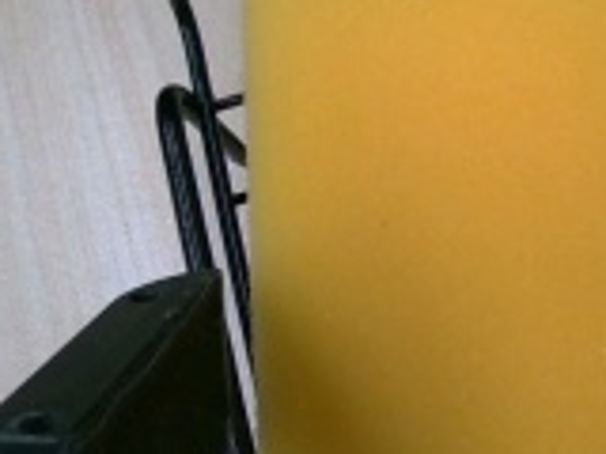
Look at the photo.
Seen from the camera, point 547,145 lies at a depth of 9.8 cm.
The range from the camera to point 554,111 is 9.8 cm.
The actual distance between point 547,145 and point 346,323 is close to 3.3 cm.
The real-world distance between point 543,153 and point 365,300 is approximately 2.8 cm.
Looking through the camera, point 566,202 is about 9.6 cm away.
